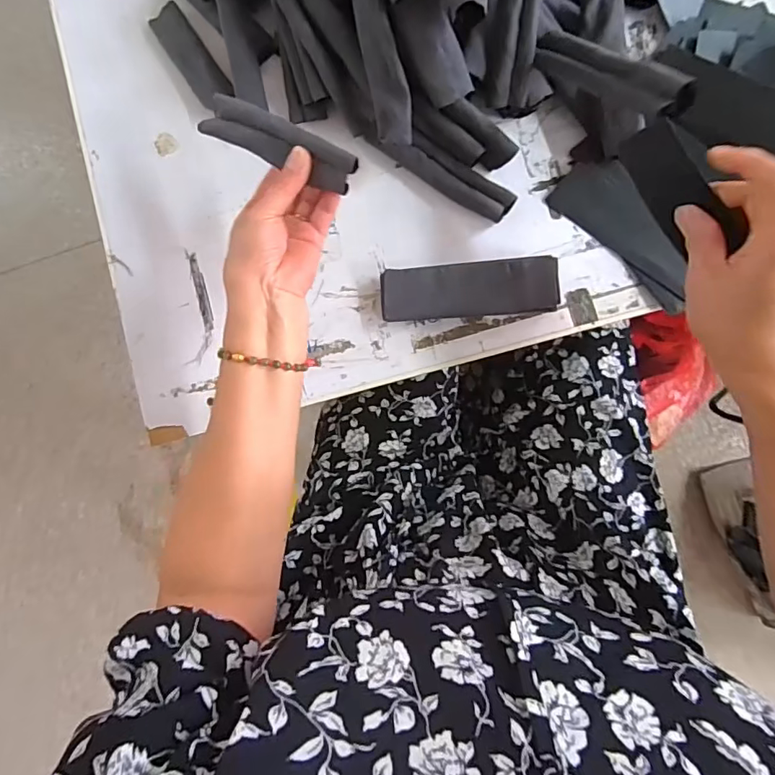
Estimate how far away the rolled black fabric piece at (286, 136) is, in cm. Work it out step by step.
Opposite edges: (212, 107), (352, 175)
Actual size: about 12.0 cm
Size in the image = sqrt((352 - 212)^2 + (175 - 107)^2) = 156 px
Focal length: about 510 px
Depth = focal length * actual size / size in the image = 510 * 12.0 / 156 = 39.2 cm
